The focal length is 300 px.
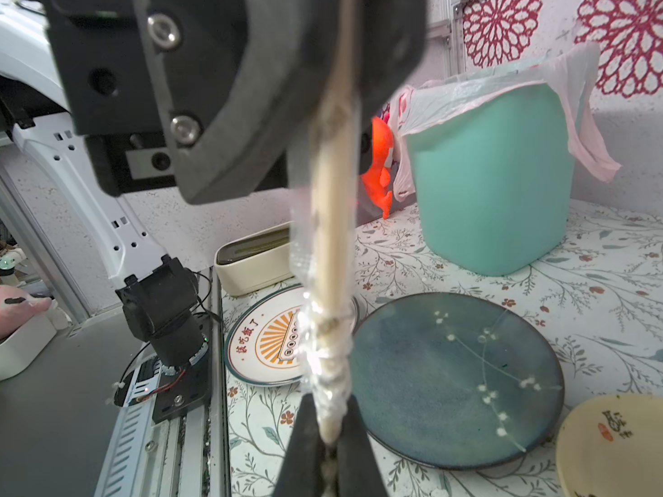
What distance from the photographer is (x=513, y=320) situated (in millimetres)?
353

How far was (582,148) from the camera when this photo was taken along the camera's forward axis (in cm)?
36.6

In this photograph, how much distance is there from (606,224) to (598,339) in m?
0.277

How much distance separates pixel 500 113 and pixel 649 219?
364 mm

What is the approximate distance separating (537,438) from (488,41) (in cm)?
77.6

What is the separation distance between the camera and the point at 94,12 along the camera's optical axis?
0.075 meters

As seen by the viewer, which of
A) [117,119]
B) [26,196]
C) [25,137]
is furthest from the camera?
[26,196]

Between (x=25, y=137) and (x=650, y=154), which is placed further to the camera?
(x=650, y=154)

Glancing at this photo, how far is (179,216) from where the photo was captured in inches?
27.28

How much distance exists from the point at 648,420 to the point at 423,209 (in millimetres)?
352

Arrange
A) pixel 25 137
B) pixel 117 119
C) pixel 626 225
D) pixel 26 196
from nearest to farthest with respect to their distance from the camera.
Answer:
pixel 117 119
pixel 25 137
pixel 626 225
pixel 26 196

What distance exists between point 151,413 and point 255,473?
18.2cm

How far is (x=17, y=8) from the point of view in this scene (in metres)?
0.270

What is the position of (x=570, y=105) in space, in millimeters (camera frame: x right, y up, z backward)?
(282, 158, -357)

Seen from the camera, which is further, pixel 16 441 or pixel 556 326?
pixel 16 441

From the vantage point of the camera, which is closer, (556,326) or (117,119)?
(117,119)

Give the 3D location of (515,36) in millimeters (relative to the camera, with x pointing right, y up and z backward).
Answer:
(394, 425, -644)

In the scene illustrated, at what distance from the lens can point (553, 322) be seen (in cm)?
36.8

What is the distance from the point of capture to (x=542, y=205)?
42.1 cm

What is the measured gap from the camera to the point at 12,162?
0.555 meters

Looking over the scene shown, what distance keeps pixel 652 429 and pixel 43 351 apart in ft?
2.920

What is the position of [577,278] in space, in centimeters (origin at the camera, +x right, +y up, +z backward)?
(33.7, -3.8, -42.0)

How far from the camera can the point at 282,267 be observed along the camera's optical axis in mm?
589
